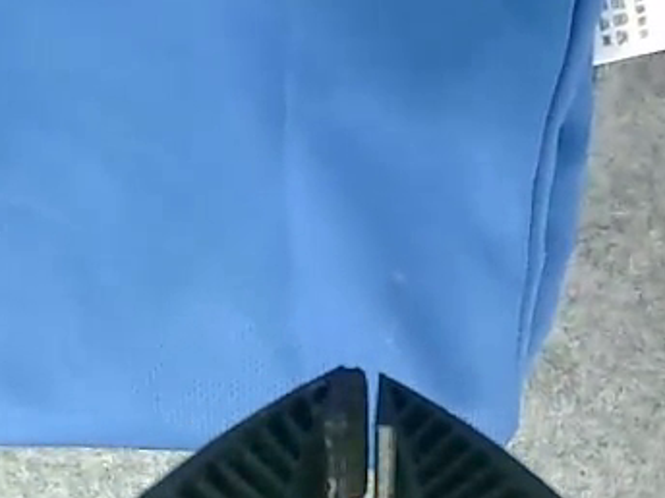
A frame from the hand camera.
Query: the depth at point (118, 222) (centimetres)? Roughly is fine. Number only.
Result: 18
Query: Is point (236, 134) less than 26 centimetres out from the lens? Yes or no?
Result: yes
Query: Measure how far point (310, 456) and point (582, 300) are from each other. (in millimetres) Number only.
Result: 98
